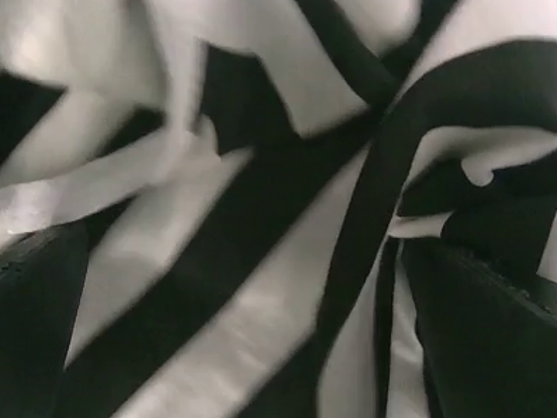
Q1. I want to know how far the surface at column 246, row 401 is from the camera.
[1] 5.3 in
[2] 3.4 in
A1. [1]

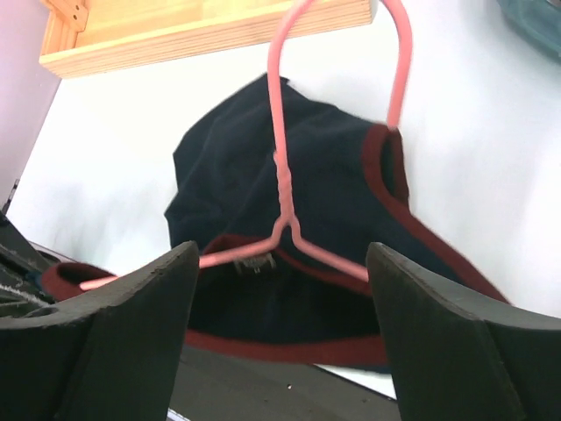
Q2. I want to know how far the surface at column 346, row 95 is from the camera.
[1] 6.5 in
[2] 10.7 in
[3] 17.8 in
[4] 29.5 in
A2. [3]

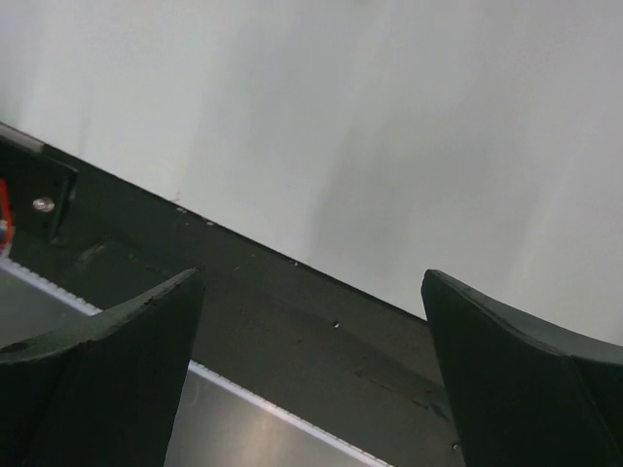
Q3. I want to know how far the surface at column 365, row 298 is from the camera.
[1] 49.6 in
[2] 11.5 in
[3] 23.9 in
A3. [2]

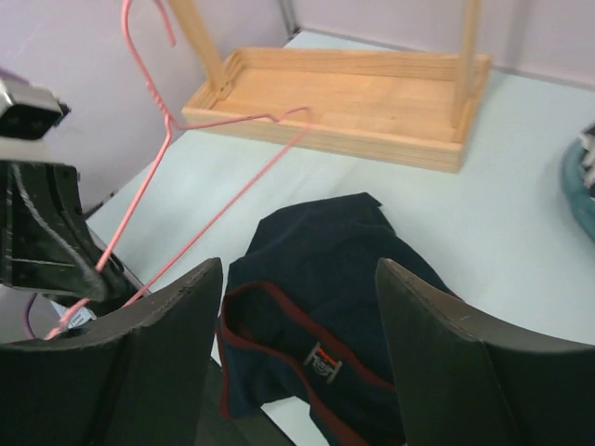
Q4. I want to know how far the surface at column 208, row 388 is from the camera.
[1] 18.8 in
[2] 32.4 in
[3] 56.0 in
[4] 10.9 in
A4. [1]

